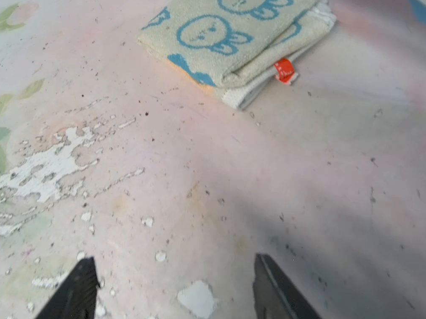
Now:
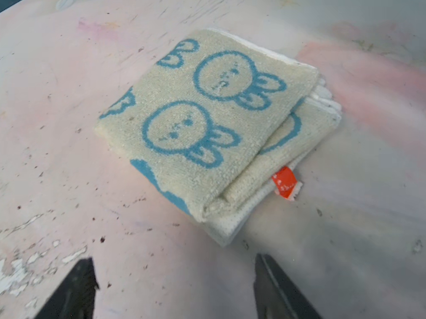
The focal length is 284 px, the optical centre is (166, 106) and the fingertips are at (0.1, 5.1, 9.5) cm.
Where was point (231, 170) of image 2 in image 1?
[244, 55]
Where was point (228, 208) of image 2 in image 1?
[240, 80]
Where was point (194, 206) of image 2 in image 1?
[215, 76]
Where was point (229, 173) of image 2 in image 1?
[242, 57]
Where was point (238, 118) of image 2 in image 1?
[251, 26]
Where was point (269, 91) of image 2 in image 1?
[278, 6]
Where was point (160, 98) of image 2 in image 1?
[189, 14]
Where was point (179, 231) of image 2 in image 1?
[203, 107]
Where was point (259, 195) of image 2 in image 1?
[264, 75]
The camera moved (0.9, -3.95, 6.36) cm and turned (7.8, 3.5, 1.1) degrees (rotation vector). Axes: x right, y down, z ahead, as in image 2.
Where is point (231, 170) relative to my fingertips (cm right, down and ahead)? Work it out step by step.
In image 1: (244, 55)
Lens distortion: small, but non-square pixels can throw off triangulation
Depth by eye: about 16.2 cm
Right of the camera: about 3.7 cm
Down from the camera: about 3.4 cm
From the fingertips = (right, down, depth) - fingertips = (3.7, 3.4, 16.2) - (0.1, 5.1, 9.5) = (3.6, -1.7, 6.7) cm
Would the fingertips close on that exact spot? no
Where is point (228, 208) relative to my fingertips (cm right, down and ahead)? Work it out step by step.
In image 1: (240, 80)
Lens distortion: small, but non-square pixels can throw off triangulation
Depth by eye: about 15.4 cm
Right of the camera: about 3.3 cm
Down from the camera: about 5.2 cm
From the fingertips = (right, down, depth) - fingertips = (3.3, 5.2, 15.4) - (0.1, 5.1, 9.5) = (3.2, 0.1, 5.9) cm
Would the fingertips close on that exact spot? no
